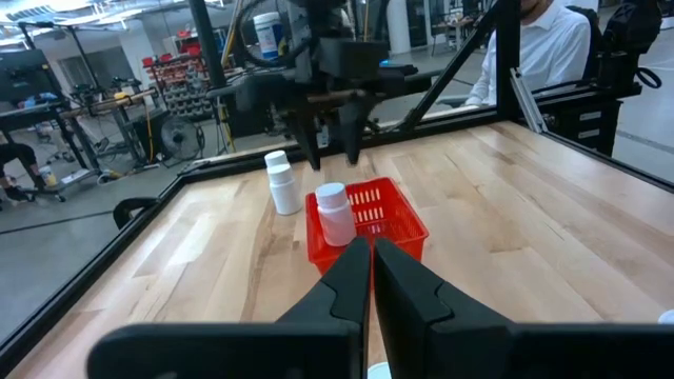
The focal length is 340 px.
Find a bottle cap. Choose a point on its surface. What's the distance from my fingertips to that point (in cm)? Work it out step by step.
Where the fingertips would meet: at (371, 252), depth: about 11.0 cm
Bottle cap: at (331, 193), depth: about 40.0 cm
Forward = object depth - fingertip depth = 40.0 - 11.0 = 29.0 cm
Right of the fingertips: about -2.0 cm
Down from the fingertips: about -1.9 cm
Total distance = sqrt(forward^2 + right^2 + down^2) = sqrt(29.0^2 + (-2.0)^2 + (-1.9)^2) = 29.1 cm
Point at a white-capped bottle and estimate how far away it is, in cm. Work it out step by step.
Pixel: (335, 214)
Edges: (320, 218), (351, 210)
Size in pixels = sqrt((351 - 320)^2 + (218 - 210)^2) = 32 px
Actual size: about 3.7 cm
Depth = focal length * actual size / size in pixels = 340 * 3.7 / 32 = 39.3 cm
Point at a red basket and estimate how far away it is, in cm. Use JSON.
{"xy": [384, 216], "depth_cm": 42.8}
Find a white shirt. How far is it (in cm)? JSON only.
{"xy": [555, 36], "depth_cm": 84.9}
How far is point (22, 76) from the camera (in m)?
2.90
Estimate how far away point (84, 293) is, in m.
0.43
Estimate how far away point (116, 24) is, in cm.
351.9
